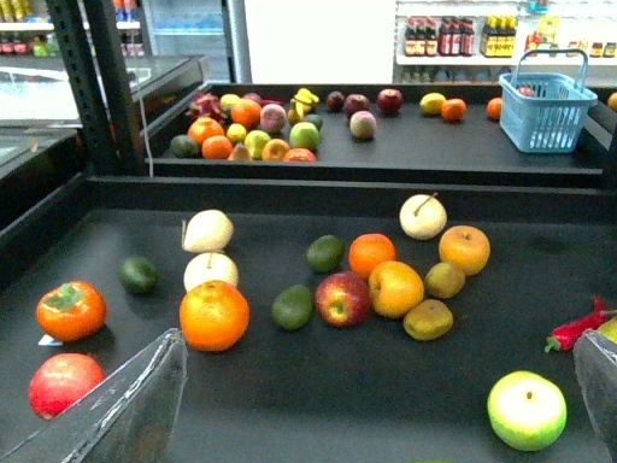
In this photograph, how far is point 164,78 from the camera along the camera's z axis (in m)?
1.594

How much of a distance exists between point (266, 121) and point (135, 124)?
0.502 meters

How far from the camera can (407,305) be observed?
700 mm

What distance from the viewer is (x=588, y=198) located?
941 mm

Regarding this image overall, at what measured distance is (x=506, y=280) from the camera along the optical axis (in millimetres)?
802

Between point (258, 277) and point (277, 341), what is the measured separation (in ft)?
0.540

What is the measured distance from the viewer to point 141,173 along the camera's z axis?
1094mm

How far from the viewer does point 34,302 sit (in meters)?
0.804

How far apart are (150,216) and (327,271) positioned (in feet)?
1.429

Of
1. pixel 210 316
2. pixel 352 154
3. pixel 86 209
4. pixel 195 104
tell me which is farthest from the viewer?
pixel 195 104

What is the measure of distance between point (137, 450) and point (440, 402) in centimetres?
57.2

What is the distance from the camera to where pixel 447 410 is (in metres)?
0.578

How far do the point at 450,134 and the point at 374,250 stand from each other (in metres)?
0.830

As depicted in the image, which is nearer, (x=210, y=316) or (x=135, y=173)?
(x=210, y=316)

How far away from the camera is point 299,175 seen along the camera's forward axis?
3.646 feet

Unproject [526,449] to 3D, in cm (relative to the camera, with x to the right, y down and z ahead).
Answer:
(24.3, 24.3, 51.4)

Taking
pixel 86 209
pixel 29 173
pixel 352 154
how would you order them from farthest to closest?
pixel 352 154 > pixel 86 209 > pixel 29 173

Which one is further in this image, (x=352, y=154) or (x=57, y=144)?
(x=352, y=154)

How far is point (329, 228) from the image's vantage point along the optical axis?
971mm

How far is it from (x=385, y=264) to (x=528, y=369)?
0.818ft

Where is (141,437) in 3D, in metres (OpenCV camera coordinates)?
(-0.029, 0.035, 0.083)

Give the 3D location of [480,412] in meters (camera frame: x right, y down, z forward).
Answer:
(0.211, 0.223, 0.572)
